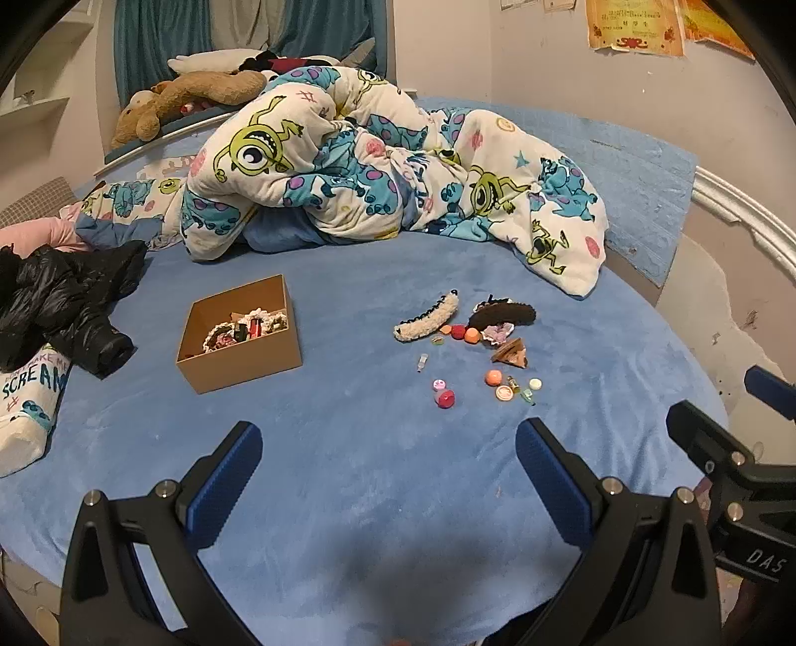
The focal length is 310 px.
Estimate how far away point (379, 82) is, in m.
0.740
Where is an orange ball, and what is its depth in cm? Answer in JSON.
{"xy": [493, 378], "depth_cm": 41.2}
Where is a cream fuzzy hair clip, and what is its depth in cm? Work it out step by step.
Position in the image: (427, 323)
Edges: (396, 340), (459, 300)
Apparent size = sqrt((459 - 396)**2 + (340 - 300)**2) = 75 px
Physical size ~ 12.9 cm
Depth = focal length * physical size / apparent size = 310 * 12.9 / 75 = 53.3 cm
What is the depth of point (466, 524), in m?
0.282
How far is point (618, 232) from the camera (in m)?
0.703
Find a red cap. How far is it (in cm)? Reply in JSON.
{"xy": [446, 398], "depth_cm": 39.5}
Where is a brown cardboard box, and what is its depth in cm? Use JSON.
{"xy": [239, 363], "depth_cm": 43.4}
